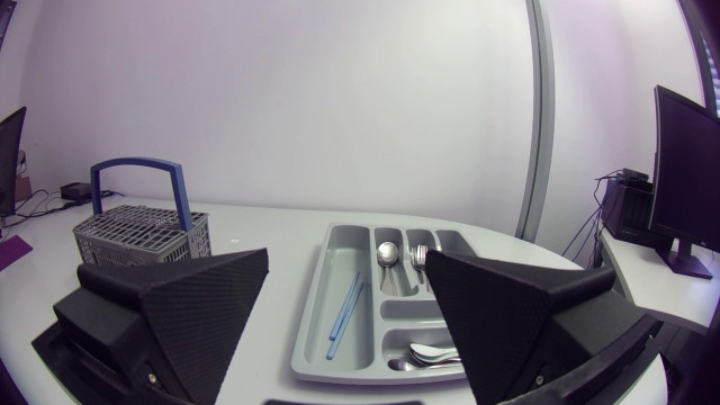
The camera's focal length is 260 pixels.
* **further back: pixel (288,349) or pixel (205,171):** pixel (205,171)
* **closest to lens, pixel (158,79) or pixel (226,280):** pixel (226,280)
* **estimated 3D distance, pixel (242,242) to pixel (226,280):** 51.4 centimeters
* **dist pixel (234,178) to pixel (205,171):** 11.7 centimeters
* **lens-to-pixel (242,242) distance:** 53.3 centimeters
